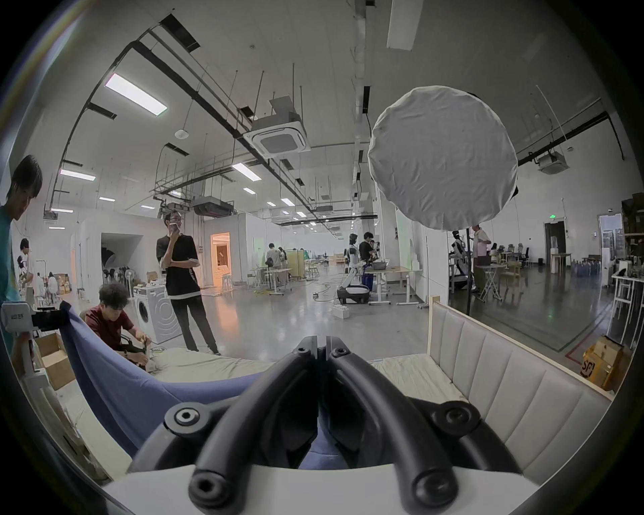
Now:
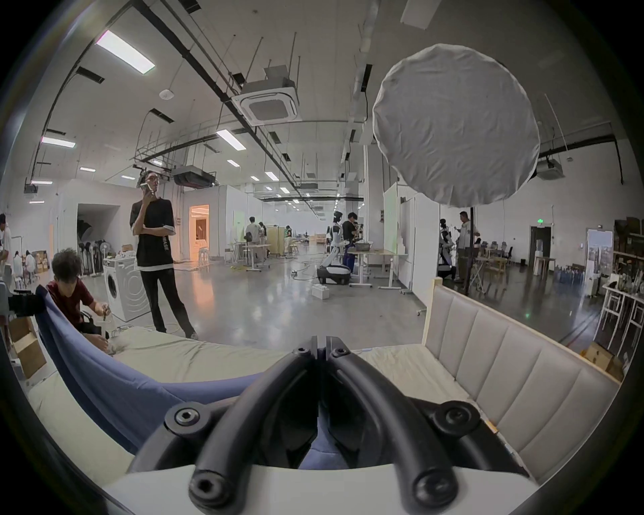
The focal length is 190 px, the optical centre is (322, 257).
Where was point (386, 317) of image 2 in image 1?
[403, 331]
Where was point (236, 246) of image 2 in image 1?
[258, 272]
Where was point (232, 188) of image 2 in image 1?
[251, 216]
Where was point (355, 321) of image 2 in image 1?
[374, 337]
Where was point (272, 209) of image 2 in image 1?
[291, 232]
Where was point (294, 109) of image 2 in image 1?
[302, 141]
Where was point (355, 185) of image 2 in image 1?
[369, 203]
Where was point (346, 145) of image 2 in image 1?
[356, 166]
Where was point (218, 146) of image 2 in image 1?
[234, 176]
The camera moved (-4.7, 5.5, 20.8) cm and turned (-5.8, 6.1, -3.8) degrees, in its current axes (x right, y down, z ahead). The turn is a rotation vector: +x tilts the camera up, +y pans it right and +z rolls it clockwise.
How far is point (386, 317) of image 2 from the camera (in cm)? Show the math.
Match in image 1: (403, 331)
Lens distortion: too large to triangulate
Depth ≈ 239.0 cm
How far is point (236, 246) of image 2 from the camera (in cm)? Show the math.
Match in image 1: (258, 272)
Lens distortion: small
Without the rotation = (258, 272) rotated by (5.8, -6.1, 3.8) degrees = (234, 248)
Parallax in x = 234 - 236 = -2 px, too small to triangulate
Depth ≈ 633.0 cm
